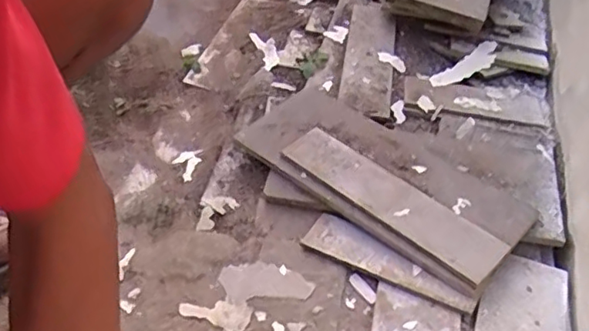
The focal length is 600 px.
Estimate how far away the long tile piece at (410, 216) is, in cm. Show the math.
Edges: (299, 137), (494, 268)
True span ≈ 26.7 cm
Span in the image = sqrt((494 - 299)^2 + (268 - 137)^2) = 235 px
Distance = focal length * true span / span in the image = 600 * 26.7 / 235 = 68.2 cm
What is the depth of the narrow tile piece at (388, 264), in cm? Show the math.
Edges: (310, 229), (477, 302)
True span ≈ 19.4 cm
Span in the image = sqrt((477 - 310)^2 + (302 - 229)^2) = 182 px
Distance = focal length * true span / span in the image = 600 * 19.4 / 182 = 64.0 cm
